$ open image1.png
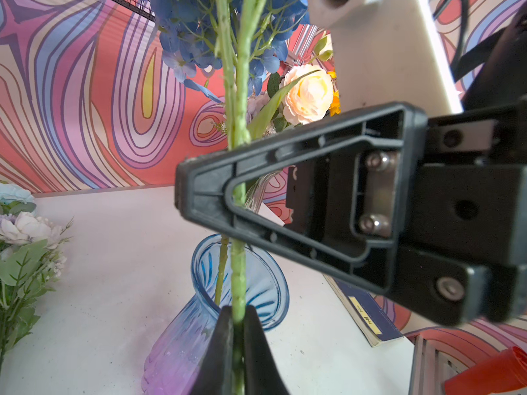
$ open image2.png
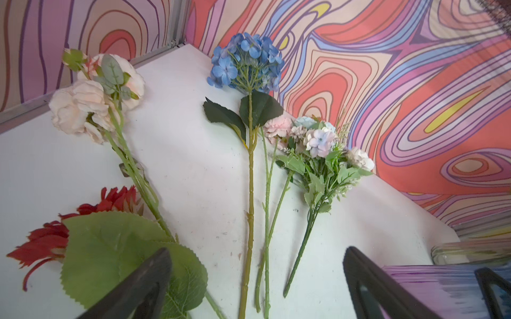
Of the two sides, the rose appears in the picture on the left.
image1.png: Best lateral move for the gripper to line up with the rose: left.
